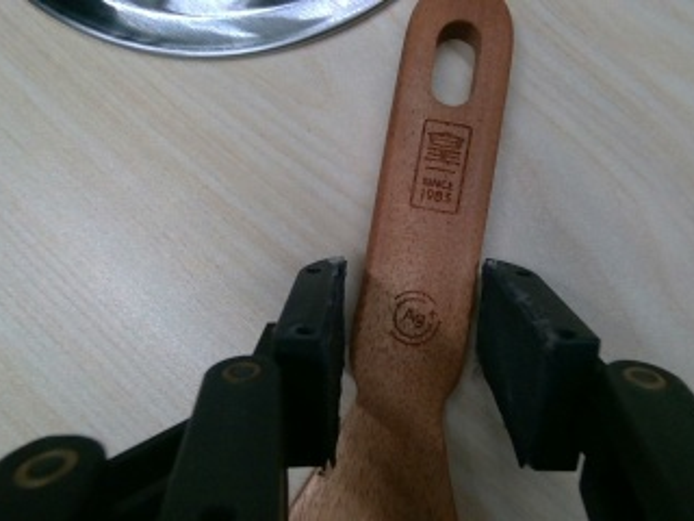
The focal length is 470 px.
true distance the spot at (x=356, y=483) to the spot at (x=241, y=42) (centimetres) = 10
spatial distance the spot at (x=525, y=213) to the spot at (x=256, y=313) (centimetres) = 7
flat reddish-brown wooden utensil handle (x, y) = (x=428, y=229)
